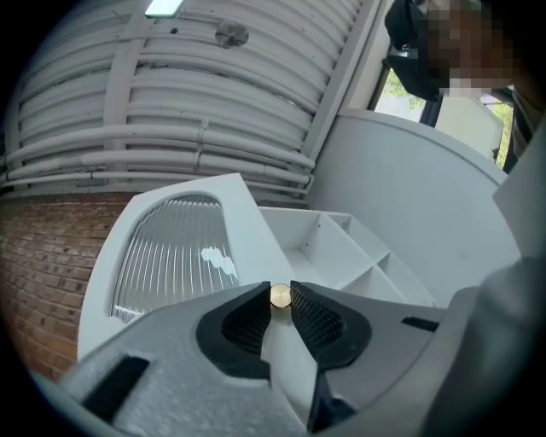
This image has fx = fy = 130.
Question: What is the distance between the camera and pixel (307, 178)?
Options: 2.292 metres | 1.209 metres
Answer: 1.209 metres

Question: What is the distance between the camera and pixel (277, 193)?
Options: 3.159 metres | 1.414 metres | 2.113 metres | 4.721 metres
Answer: 1.414 metres

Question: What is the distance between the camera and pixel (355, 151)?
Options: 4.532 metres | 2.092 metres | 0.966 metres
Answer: 0.966 metres

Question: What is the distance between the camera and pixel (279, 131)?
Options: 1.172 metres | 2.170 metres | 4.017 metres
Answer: 1.172 metres

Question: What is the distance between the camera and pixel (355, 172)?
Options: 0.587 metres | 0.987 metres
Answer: 0.987 metres

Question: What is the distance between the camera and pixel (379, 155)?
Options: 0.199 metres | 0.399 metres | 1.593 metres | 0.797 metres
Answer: 0.797 metres

